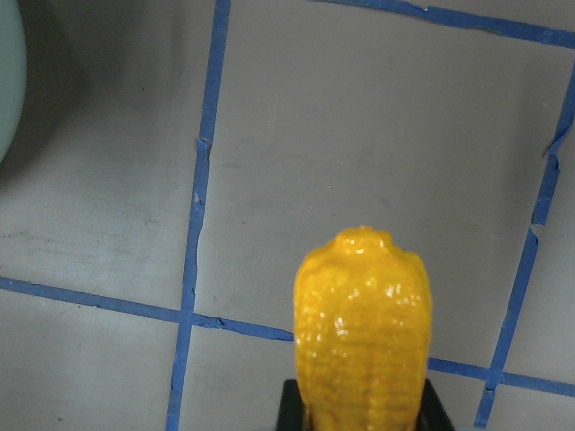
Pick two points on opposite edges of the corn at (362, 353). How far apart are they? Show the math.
Real size ~ 4.0 cm
Endpoints: (296, 353), (427, 353)
Apparent size = 427 - 296 = 131 px
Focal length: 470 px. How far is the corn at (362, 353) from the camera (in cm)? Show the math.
Distance = focal length * real size / apparent size = 470 * 4.0 / 131 = 14.4 cm
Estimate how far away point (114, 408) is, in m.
0.37
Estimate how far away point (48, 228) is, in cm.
34.1
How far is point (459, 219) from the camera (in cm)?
32.2
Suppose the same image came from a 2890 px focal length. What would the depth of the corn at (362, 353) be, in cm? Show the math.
Distance = focal length * real size / apparent size = 2890 * 4.0 / 131 = 88.2 cm
